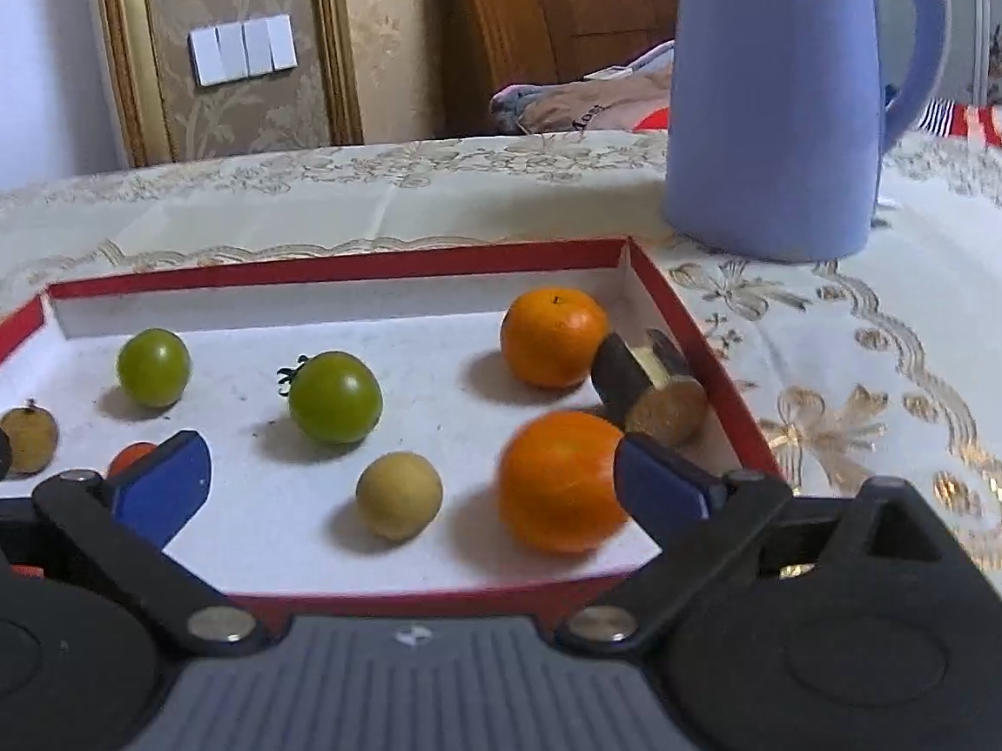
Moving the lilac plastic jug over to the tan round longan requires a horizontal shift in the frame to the left.
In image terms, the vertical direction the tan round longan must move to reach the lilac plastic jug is up.
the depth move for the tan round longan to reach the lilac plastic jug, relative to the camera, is farther
